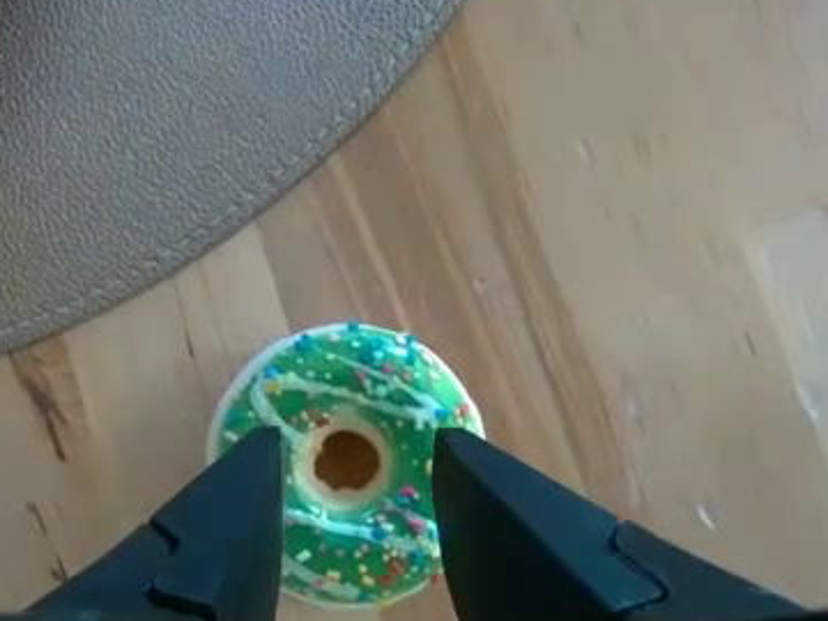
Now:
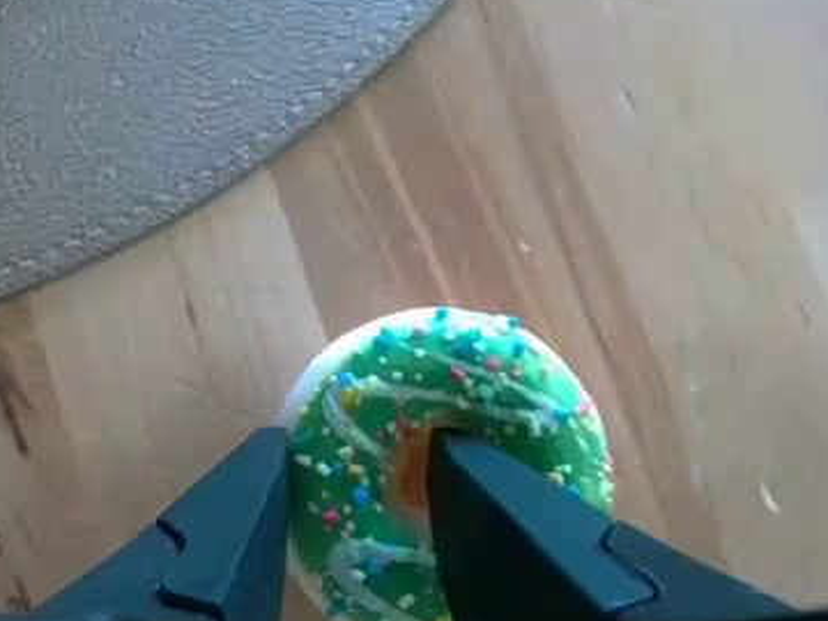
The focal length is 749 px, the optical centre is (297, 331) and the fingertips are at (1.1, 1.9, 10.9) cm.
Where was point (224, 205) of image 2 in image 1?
[217, 257]
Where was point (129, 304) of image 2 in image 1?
[141, 340]
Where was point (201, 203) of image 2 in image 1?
[198, 256]
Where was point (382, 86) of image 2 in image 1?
[354, 147]
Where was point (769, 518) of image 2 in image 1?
[705, 533]
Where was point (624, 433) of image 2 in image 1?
[565, 452]
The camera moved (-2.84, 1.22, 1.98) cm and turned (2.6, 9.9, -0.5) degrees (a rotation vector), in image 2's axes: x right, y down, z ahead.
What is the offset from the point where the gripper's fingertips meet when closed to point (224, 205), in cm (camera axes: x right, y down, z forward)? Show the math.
Match in image 1: (217, 257)
Lens distortion: small
With the camera's turn undone = (217, 257) rotated by (-2.6, -9.9, 0.5) degrees = (83, 288)
Disparity in x = 83 − 224 = -141 px
Pixels from centre = 83 − 297 = -214 px
Depth = (focal length × move right − pixels from centre × move ahead) / disparity = (749 × (-2.84) − (-214) × 1.98) / (-141) = (-2127.16 − (-423.72)) / (-141) = -1703.44 / (-141) = 12.1 cm
Right of the camera = (x − centre x) × depth / focal length = (224 − 297) × 12.1 / 749 = -1.2 cm
Down from the camera = (y − centre y) × depth / focal length = (205 − 331) × 12.1 / 749 = -2.0 cm
From the fingertips = (right, down, depth) − fingertips = (-1.2, -2.0, 12.1) − (1.1, 1.9, 10.9) = (-2.3, -3.9, 1.2) cm
Between the fingers? no
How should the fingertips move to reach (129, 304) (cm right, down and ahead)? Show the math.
Match in image 1: (141, 340)
Lens distortion: small
With the camera's turn undone = (141, 340) rotated by (-2.6, -9.9, 0.5) degrees = (-1, 373)
Disparity in x = -1 − 129 = -130 px
Pixels from centre = -1 − 297 = -298 px
Depth = (focal length × move right − pixels from centre × move ahead) / disparity = (749 × (-2.84) − (-298) × 1.98) / (-130) = (-2127.16 − (-590.04)) / (-130) = -1537.12 / (-130) = 11.8 cm
Right of the camera = (x − centre x) × depth / focal length = (129 − 297) × 11.8 / 749 = -2.6 cm
Down from the camera = (y − centre y) × depth / focal length = (304 − 331) × 11.8 / 749 = -0.4 cm
From the fingertips = (right, down, depth) − fingertips = (-2.6, -0.4, 11.8) − (1.1, 1.9, 10.9) = (-3.7, -2.3, 0.9) cm
Between the fingers? no
